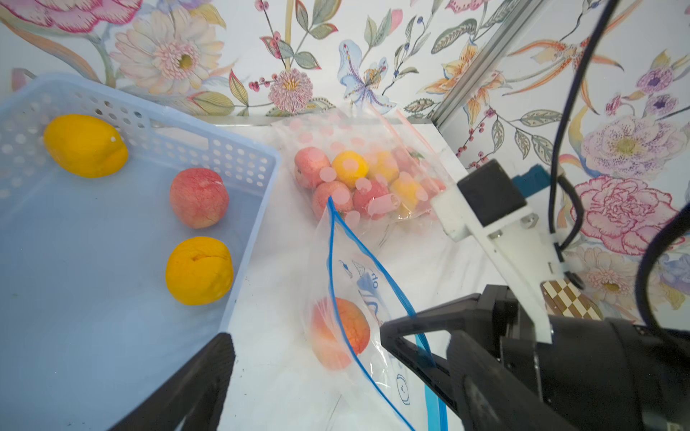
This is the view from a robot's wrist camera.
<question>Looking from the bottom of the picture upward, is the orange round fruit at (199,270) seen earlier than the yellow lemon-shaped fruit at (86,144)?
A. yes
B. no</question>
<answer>A</answer>
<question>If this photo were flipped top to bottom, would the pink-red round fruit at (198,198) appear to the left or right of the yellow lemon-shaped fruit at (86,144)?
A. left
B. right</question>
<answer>B</answer>
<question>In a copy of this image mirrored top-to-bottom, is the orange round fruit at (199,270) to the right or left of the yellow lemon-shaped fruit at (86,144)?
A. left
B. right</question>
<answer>B</answer>
